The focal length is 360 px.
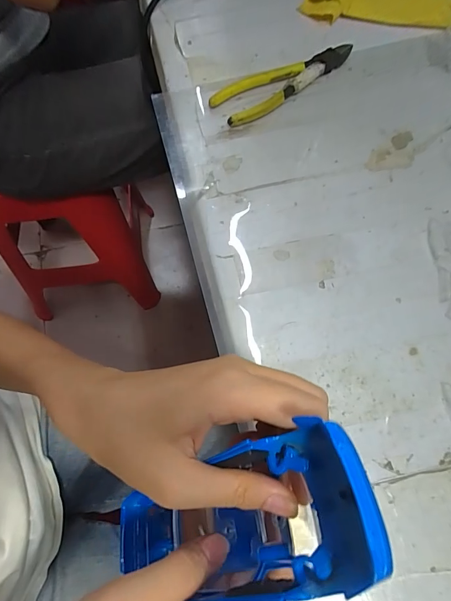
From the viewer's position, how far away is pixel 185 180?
0.341 m

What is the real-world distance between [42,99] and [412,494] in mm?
639

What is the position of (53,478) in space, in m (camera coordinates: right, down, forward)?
(-0.199, 0.206, 0.390)

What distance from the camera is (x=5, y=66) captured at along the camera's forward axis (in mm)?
508

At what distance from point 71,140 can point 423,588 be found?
0.630 meters

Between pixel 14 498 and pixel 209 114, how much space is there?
1.407ft

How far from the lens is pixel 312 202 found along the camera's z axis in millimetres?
329

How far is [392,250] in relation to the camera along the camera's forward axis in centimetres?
31.1

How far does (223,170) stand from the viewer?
34.2 centimetres

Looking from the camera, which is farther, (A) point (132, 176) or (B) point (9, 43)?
(A) point (132, 176)

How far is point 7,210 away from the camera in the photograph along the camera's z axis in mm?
687

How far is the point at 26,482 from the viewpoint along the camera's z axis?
0.353 meters

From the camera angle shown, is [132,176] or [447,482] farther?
[132,176]

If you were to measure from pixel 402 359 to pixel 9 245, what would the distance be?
817 millimetres

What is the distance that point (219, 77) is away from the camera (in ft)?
1.294

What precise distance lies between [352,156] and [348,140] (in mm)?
19

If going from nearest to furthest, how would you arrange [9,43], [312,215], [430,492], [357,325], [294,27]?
[430,492]
[357,325]
[312,215]
[294,27]
[9,43]

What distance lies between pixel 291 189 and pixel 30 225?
1.118 metres

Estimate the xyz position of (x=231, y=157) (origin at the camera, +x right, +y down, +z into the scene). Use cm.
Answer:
(0.3, -13.1, 34.9)

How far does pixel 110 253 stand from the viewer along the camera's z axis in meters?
0.899

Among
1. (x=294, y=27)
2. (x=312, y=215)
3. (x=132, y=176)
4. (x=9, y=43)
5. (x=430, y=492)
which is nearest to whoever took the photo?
(x=430, y=492)

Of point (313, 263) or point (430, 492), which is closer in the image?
point (430, 492)

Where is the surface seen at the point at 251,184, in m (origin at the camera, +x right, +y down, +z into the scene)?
(0.021, -0.101, 0.333)
